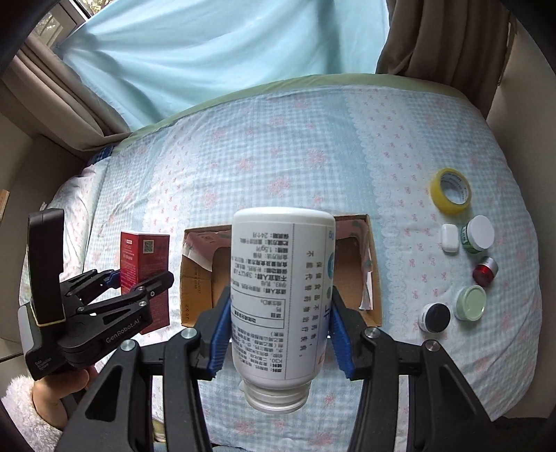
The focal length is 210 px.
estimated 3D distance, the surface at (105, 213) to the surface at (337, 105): 871 millimeters
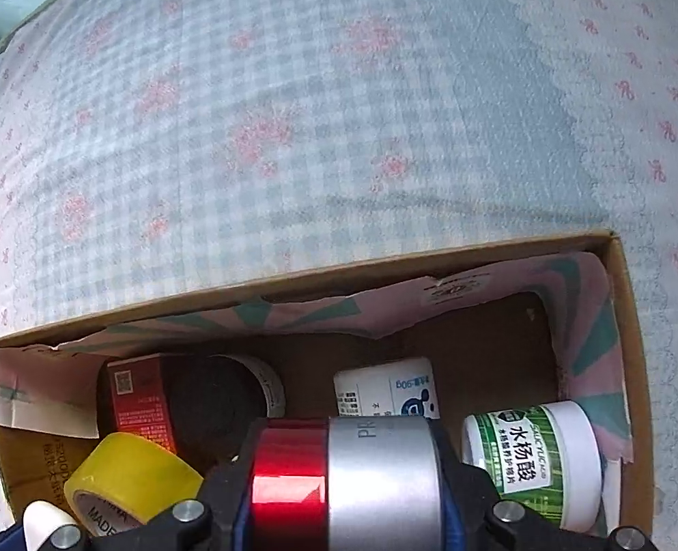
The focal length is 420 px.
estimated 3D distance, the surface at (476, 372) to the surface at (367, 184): 123 millimeters
